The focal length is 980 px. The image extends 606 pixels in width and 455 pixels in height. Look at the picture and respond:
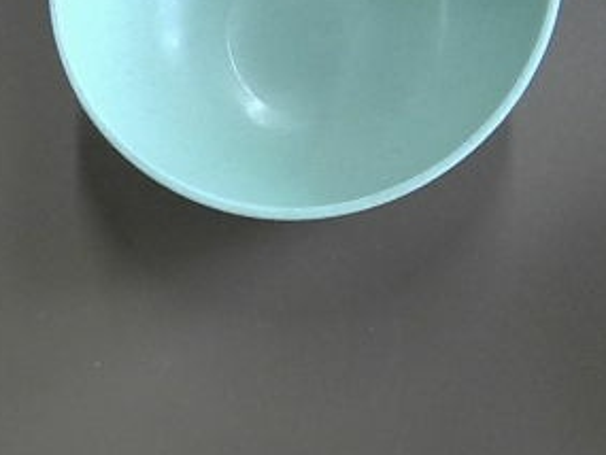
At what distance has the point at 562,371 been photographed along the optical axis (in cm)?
29.6

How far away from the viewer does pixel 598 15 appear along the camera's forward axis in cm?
30.9

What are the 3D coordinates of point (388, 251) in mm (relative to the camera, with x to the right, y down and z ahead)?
(26, 8, 305)

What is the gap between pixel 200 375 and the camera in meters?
0.305

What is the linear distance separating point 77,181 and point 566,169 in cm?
15.3

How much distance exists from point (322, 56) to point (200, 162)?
5.9 cm

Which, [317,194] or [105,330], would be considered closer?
[317,194]

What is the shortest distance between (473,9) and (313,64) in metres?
0.052

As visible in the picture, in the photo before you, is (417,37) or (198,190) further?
(417,37)

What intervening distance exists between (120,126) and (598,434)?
16.4 centimetres

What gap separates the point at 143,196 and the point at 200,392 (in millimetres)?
65

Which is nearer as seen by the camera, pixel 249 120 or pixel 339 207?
pixel 339 207

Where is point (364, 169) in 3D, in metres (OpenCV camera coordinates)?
(0.017, -0.016, 0.275)

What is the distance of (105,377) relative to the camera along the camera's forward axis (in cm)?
30.8

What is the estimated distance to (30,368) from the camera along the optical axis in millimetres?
310

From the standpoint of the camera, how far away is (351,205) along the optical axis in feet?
0.826

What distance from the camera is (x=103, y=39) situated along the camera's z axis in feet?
0.908

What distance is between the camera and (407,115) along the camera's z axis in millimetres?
291

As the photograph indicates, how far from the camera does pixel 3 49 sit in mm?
325

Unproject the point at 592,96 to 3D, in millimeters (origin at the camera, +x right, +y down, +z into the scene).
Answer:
(87, -39, 306)

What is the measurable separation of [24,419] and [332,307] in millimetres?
105
